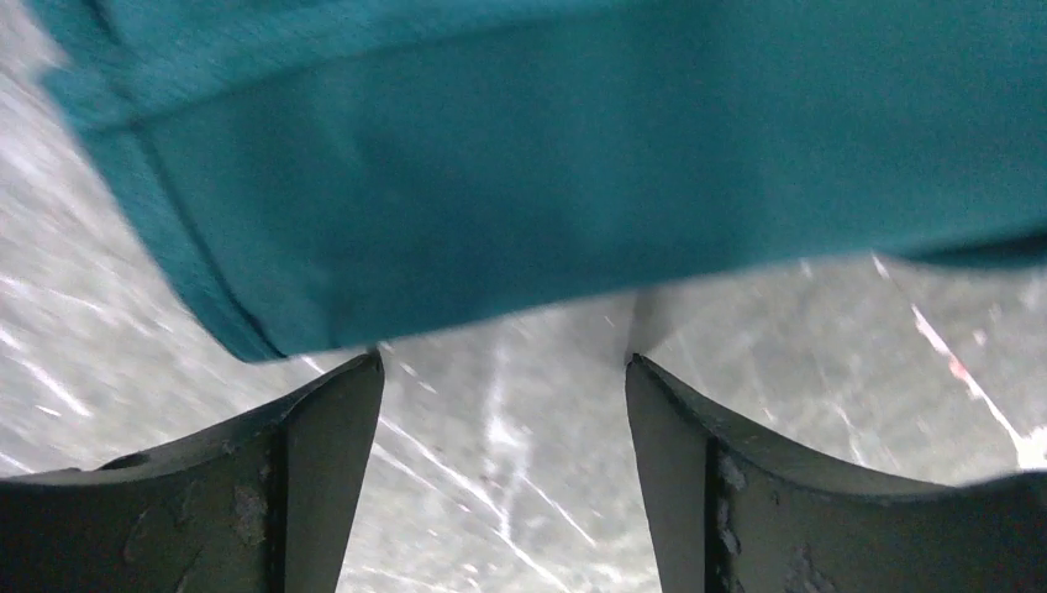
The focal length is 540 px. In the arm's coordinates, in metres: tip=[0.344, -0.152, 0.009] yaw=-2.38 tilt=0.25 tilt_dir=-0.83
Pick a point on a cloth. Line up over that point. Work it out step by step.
Cloth: at (398, 167)
Where the gripper would land: (500, 360)
Offset right in the picture ≈ -0.017 m
Offset up in the picture ≈ 0.063 m
Picture right, in the arm's axes = (cos(yaw), sin(yaw)) = (cos(-2.38), sin(-2.38)) = (-0.724, -0.690)
Picture up, in the arm's axes = (-sin(yaw), cos(yaw)) = (0.690, -0.724)
Move = offset right · picture right + offset up · picture up = -0.017 · (-0.724, -0.690) + 0.063 · (0.690, -0.724) = (0.056, -0.034) m
New position = tip + move = (0.344, -0.152) + (0.056, -0.034) = (0.400, -0.186) m
Distance to move = √(0.056² + (-0.034)²) = 0.066 m
Lined up before moving (within 0.02 m)? 0.066 ≥ 0.02, so no
